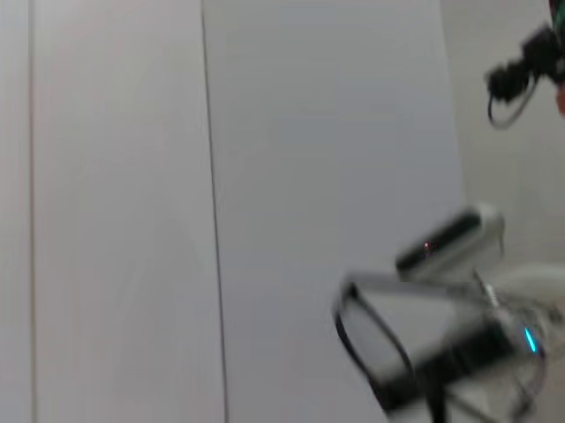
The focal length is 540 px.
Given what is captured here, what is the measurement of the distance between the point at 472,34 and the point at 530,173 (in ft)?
1.537

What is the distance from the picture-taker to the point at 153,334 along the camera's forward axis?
665 mm

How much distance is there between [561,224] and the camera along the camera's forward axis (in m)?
1.654

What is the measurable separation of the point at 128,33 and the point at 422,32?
46.0 cm

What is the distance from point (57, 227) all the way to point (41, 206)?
2.8 centimetres

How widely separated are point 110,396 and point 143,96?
37.7cm

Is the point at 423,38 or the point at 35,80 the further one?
the point at 423,38

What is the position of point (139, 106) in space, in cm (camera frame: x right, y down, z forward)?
(-17.8, -14.1, 70.4)

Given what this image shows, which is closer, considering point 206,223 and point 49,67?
point 49,67

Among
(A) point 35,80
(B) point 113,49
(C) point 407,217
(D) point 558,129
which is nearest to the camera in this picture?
(A) point 35,80

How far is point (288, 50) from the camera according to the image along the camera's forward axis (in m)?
0.909

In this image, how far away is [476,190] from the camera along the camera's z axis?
1710 millimetres

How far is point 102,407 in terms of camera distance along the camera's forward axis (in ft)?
1.835

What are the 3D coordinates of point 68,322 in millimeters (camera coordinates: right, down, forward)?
(-202, 105, 526)

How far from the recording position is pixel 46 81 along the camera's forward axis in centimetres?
54.0

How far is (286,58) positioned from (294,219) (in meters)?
0.277

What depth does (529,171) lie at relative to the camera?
1.699 m

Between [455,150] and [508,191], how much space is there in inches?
38.51

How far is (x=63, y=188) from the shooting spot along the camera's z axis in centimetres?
54.1

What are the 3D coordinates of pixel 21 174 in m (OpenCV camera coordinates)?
(-0.230, -0.035, 0.490)

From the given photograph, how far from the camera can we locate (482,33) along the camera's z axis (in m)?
1.686

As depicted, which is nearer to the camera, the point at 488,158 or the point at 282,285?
the point at 282,285

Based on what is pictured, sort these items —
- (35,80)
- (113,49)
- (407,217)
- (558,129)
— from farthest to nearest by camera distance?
1. (558,129)
2. (407,217)
3. (113,49)
4. (35,80)
